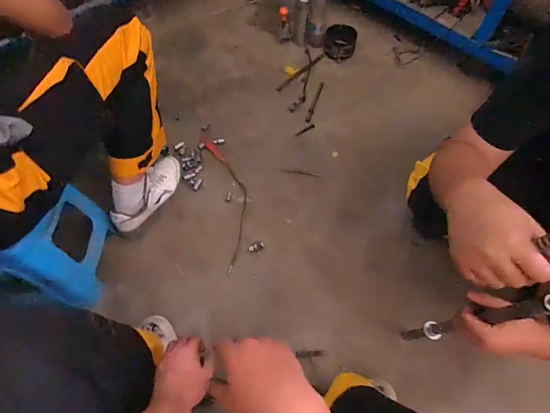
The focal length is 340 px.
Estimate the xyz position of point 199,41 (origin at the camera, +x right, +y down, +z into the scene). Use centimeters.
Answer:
(-33.2, -72.4, 150.1)

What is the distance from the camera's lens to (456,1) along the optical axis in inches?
51.31

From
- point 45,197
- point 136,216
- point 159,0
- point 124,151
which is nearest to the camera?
point 45,197

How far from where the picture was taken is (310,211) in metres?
1.162

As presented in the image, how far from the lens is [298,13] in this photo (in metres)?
1.430

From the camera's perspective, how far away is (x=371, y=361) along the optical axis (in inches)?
37.57

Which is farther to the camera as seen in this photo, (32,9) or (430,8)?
(430,8)

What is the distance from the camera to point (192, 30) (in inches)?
61.64

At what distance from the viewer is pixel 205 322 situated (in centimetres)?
97.9

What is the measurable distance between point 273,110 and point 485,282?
3.551 ft

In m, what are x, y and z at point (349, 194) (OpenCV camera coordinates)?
(0.256, -0.041, 1.180)

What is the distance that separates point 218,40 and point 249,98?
0.372m

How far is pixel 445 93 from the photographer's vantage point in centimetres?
139.8

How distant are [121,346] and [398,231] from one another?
2.710ft

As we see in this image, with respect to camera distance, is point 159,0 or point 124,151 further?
point 159,0

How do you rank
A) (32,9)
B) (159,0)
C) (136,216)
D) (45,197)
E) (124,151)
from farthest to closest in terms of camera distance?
(159,0), (136,216), (124,151), (45,197), (32,9)

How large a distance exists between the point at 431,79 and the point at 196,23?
1.092 metres

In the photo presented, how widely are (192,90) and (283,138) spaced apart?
1.329 ft

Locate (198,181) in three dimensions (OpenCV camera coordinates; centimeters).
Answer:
(-25.4, -8.4, 114.1)

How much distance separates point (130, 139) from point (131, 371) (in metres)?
0.547

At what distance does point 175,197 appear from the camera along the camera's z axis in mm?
1083

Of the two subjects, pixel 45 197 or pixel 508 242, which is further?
pixel 45 197

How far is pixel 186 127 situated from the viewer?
1263mm
